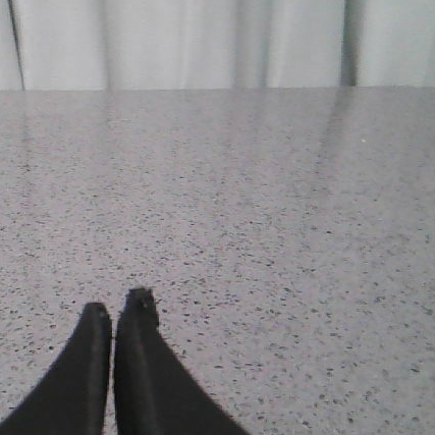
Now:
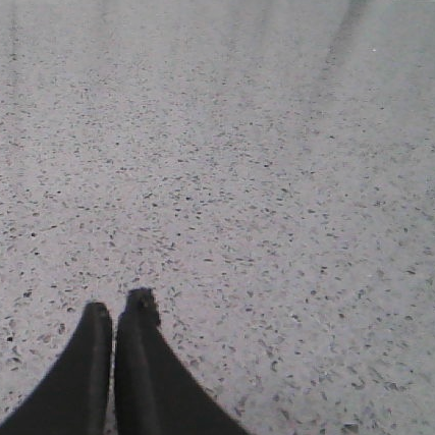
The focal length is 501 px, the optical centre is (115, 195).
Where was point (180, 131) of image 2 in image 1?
[185, 233]
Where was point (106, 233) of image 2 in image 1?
hidden
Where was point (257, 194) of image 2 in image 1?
[261, 294]
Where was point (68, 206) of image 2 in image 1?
hidden
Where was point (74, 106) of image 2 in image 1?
[85, 213]
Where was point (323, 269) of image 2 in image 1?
[329, 371]
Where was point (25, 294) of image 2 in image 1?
hidden
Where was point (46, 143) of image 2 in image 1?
[60, 252]
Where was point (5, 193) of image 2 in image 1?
[24, 306]
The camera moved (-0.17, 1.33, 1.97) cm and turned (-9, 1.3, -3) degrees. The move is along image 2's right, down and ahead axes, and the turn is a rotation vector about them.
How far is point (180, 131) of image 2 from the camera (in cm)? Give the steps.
In image 1: (185, 233)
Lens distortion: small
Without the rotation = (185, 233) rotated by (9, -1.3, 3) degrees = (173, 157)
Disparity in y = 157 - 131 = 26 px
Pixels from centre = 157 - 195 = -38 px
Depth = (focal length * move down - pixels from centre * move ahead) / disparity = (501 * 1.33 - (-38) * 1.97) / 26 = (666.33 - (-74.86)) / 26 = 741.19 / 26 = 28.5 cm
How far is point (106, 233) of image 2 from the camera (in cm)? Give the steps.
In image 1: hidden, so can't triangulate
Depth by eye ≈ 20.7 cm
